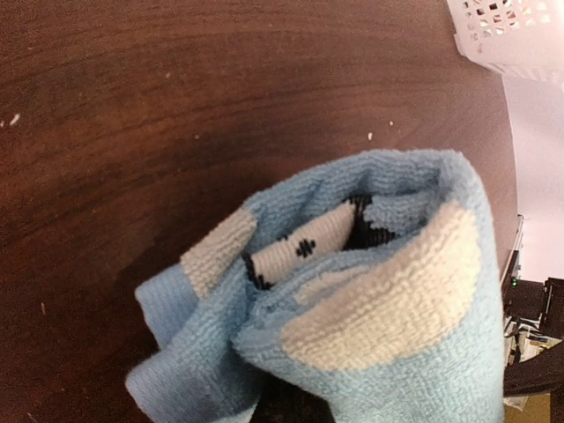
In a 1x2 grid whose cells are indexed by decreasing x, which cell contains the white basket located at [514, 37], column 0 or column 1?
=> column 0
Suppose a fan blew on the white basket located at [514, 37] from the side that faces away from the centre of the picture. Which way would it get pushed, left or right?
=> left
